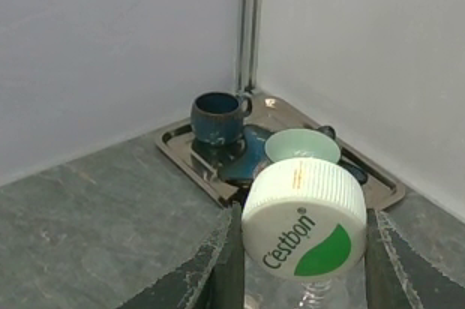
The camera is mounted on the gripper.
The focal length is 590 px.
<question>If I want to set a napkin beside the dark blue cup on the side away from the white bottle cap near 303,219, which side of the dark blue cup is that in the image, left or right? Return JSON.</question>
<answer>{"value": "left"}</answer>
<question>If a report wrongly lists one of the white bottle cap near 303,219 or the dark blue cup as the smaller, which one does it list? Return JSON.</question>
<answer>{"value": "the dark blue cup"}</answer>
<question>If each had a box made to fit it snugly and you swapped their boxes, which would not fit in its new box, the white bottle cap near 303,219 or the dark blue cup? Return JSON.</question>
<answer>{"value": "the dark blue cup"}</answer>
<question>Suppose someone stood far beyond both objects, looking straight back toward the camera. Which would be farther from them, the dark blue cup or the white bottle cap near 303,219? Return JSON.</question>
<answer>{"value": "the white bottle cap"}</answer>
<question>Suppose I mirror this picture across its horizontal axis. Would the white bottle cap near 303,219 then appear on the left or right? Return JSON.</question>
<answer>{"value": "right"}</answer>
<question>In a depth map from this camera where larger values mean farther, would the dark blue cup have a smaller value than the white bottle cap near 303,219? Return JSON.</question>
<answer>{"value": "no"}</answer>
